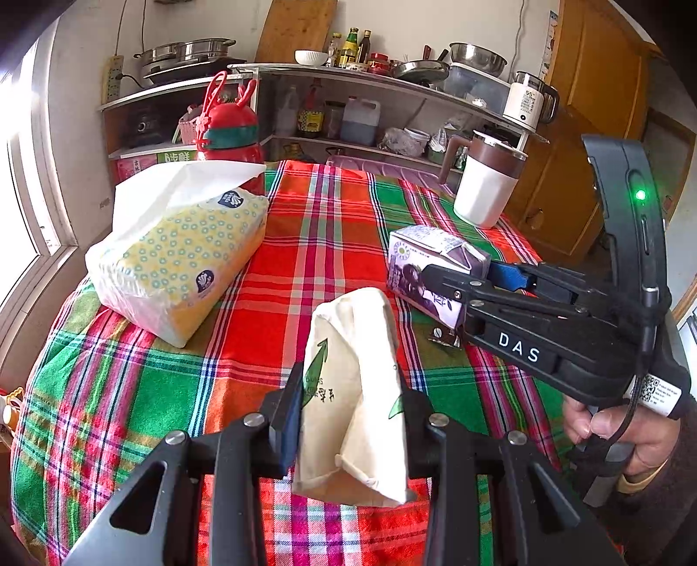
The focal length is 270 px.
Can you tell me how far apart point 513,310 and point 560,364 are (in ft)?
0.109

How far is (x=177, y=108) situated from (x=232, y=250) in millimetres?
1099

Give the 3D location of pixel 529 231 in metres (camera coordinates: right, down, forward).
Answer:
(0.965, -0.356, 1.132)

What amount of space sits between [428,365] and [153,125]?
1280mm

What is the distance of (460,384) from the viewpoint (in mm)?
170

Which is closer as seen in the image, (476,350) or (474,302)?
(474,302)

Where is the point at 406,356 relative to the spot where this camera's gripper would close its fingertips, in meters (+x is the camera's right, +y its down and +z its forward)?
(0.043, 0.005, 0.050)

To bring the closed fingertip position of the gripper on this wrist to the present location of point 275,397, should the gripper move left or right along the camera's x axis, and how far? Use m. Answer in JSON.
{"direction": "left", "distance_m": 0.025}

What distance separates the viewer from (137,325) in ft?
0.491

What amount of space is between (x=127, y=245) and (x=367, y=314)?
5.98 inches

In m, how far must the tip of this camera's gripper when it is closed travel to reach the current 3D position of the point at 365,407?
0.044

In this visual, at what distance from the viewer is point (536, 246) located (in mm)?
1182

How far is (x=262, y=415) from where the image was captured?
3.06 inches

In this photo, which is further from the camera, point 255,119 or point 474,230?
point 474,230

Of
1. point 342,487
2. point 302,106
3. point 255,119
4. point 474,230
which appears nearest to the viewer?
point 342,487

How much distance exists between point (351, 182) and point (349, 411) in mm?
345

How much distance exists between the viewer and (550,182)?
3.032ft

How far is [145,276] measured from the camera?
123 millimetres

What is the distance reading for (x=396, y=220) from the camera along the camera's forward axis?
313 mm

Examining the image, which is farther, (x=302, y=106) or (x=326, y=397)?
(x=302, y=106)

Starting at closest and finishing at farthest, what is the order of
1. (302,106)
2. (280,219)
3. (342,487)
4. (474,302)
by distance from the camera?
(342,487), (474,302), (280,219), (302,106)

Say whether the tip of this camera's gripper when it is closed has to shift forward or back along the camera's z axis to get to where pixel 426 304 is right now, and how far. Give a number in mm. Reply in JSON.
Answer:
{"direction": "forward", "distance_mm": 59}

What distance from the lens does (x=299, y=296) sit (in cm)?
20.2

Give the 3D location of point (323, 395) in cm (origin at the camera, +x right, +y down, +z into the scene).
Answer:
(-0.8, 3.4, 9.2)

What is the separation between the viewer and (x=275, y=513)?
0.322 ft

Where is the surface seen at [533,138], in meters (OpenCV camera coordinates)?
(0.830, -0.710, 0.800)

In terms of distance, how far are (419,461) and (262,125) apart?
1104 millimetres
